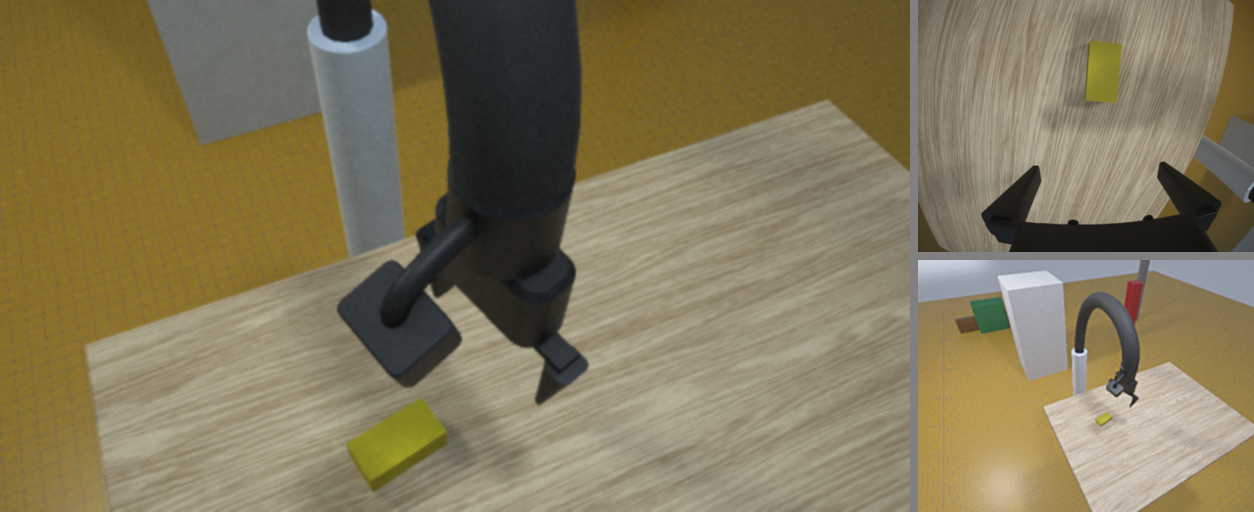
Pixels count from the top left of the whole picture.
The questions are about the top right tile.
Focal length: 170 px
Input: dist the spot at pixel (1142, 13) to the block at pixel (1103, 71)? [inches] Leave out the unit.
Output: 3.8
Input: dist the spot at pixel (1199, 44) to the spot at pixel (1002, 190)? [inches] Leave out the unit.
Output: 14.5
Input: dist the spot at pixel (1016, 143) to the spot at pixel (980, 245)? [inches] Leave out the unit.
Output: 12.4
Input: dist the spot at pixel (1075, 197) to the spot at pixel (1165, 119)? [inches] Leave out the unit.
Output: 6.9
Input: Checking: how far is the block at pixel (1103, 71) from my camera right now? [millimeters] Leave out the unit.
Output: 176
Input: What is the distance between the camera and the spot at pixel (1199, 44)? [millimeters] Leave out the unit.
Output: 190
